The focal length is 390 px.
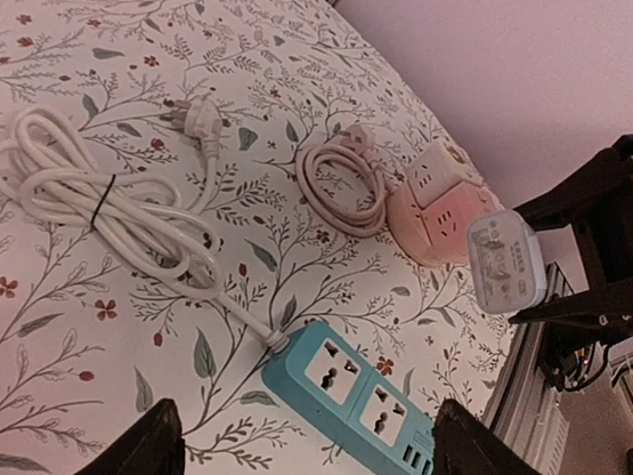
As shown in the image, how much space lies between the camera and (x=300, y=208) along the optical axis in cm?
34.2

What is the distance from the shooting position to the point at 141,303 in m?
0.22

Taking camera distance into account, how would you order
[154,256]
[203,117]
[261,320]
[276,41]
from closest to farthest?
[154,256] → [261,320] → [203,117] → [276,41]

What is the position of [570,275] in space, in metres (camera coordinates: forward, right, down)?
(0.685, 0.525, 0.083)

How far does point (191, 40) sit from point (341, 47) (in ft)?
0.99

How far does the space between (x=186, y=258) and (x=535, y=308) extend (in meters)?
0.20

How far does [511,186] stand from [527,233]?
62.1cm

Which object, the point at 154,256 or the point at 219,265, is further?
the point at 219,265

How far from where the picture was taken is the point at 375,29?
736mm

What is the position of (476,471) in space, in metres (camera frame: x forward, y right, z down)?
(0.068, 0.034, 0.050)

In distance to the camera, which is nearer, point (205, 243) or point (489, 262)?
point (489, 262)

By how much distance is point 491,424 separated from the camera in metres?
0.34

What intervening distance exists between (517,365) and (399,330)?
21.0cm

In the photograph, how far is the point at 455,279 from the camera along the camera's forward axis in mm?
432

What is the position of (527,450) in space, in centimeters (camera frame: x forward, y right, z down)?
(35.4, 24.0, 24.3)

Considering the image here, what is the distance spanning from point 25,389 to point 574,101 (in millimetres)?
797

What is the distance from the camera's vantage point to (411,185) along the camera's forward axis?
0.41 meters

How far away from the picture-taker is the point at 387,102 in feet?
1.89

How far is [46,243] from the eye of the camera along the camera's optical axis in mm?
198

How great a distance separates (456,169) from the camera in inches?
14.50

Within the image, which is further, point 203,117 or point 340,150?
point 340,150

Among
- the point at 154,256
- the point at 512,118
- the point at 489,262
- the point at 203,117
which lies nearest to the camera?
the point at 489,262

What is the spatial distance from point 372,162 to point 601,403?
61.5 centimetres
